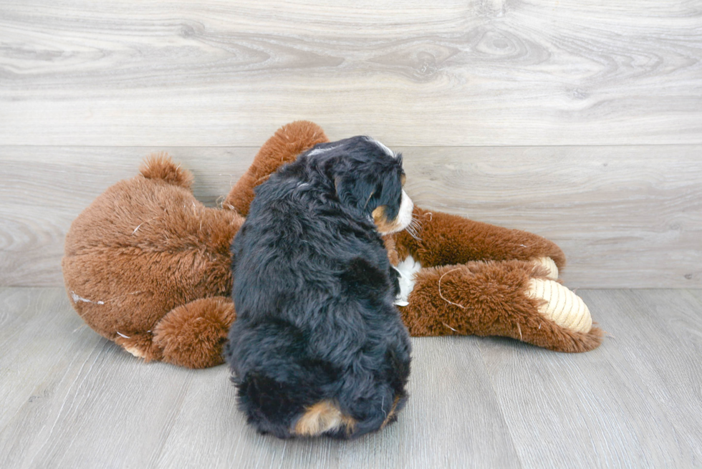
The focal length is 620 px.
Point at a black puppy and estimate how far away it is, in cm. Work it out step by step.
Location: (321, 296)
Edge pixels: (309, 435), (339, 141)
Apparent span = sqrt((339 - 309)^2 + (435 - 141)^2) = 296 px
True span: about 28.2 cm
Distance from the camera = focal length * true span / apparent span = 620 * 28.2 / 296 = 59.1 cm
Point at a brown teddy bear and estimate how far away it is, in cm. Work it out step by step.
Location: (190, 280)
Edge pixels: (66, 250), (582, 301)
Apparent span = sqrt((582 - 66)^2 + (301 - 250)^2) = 519 px
True span: about 60.3 cm
Distance from the camera = focal length * true span / apparent span = 620 * 60.3 / 519 = 72.0 cm
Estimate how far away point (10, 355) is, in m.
0.739
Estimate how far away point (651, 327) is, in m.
0.789
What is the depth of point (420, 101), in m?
0.781
